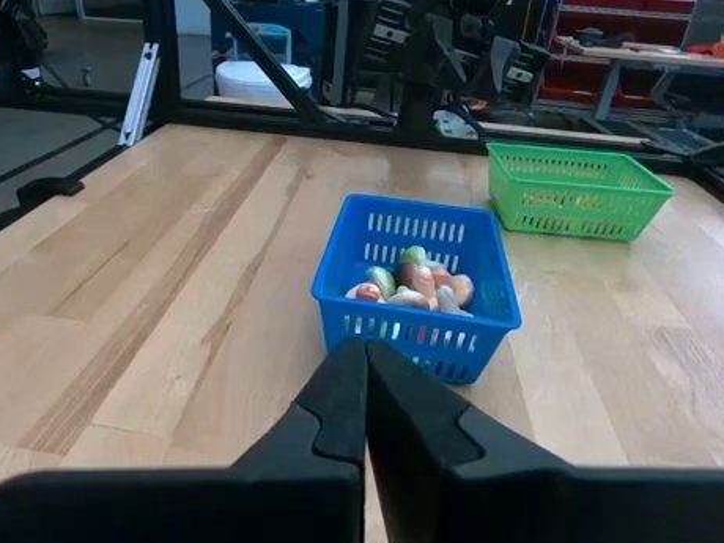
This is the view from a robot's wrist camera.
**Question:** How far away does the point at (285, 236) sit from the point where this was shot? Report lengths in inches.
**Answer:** 17.8

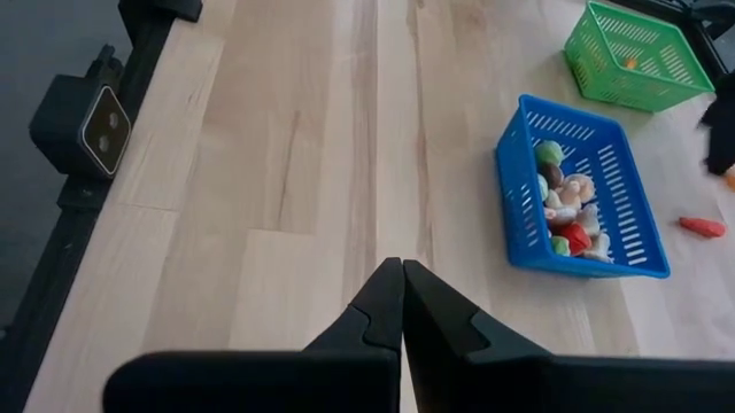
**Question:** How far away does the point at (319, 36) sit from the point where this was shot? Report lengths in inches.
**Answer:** 14.2

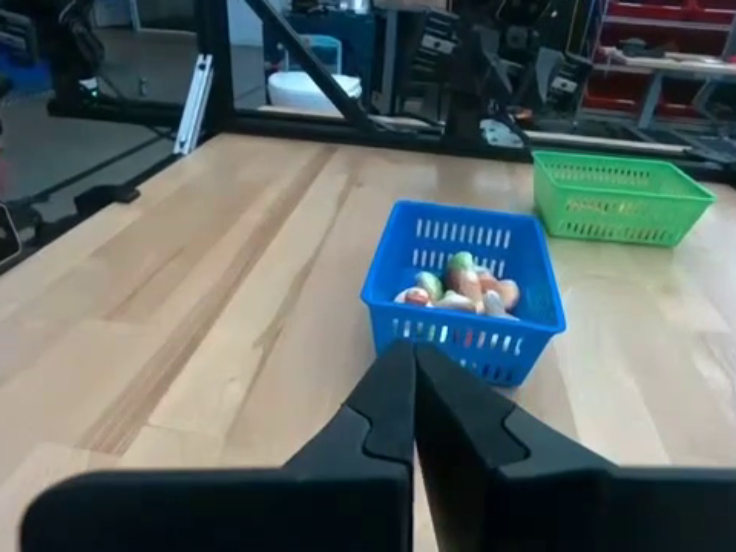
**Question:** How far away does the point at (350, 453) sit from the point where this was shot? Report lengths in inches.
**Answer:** 2.4

